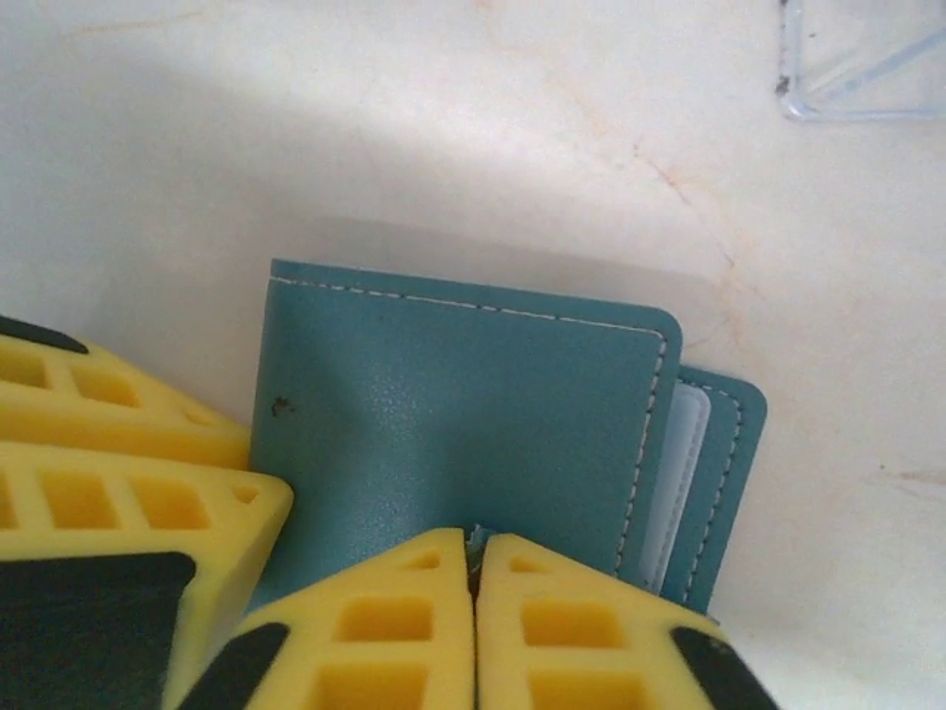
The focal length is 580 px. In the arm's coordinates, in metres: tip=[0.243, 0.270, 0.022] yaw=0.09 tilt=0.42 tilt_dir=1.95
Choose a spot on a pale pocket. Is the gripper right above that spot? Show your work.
Pale pocket: pixel (688, 459)
Spot straight below the gripper: (486, 534)
Gap right in the image ≈ 0.034 m
Gap up in the image ≈ 0.017 m
Image right, in the arm's axes = (cos(yaw), sin(yaw)) = (cos(0.09), sin(0.09)) = (0.996, 0.090)
Image up, in the arm's axes = (-sin(yaw), cos(yaw)) = (-0.090, 0.996)
Move = gap right * image right + gap up * image up = 0.034 * (0.996, 0.090) + 0.017 * (-0.090, 0.996) = (0.032, 0.020) m
Target = tip + move = (0.243, 0.270) + (0.032, 0.020) = (0.275, 0.290) m
Distance to move = sqrt(0.032^2 + 0.020^2) = 0.038 m
Lined up (within 0.02 m)? 0.038 >= 0.02, so no
